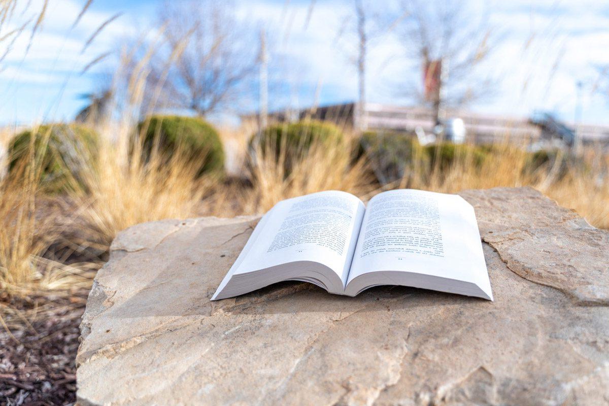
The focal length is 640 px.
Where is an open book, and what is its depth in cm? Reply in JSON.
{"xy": [365, 245], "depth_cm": 65.8}
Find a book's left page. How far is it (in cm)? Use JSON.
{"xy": [299, 244], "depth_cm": 65.1}
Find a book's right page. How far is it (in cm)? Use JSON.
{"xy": [419, 244], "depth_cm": 64.5}
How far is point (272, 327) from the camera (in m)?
0.614
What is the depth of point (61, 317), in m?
0.952
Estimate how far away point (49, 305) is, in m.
0.980
